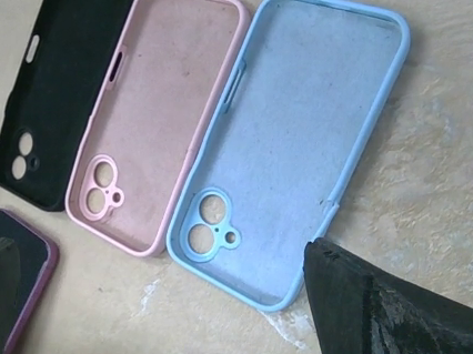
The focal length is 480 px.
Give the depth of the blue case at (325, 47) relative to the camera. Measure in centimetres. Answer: 23.4 cm
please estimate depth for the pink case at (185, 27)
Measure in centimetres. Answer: 27.6 cm
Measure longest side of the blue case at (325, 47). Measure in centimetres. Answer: 15.2 cm
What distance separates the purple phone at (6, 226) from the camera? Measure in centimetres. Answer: 33.8 cm
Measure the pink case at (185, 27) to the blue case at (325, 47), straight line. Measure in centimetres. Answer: 8.3 cm
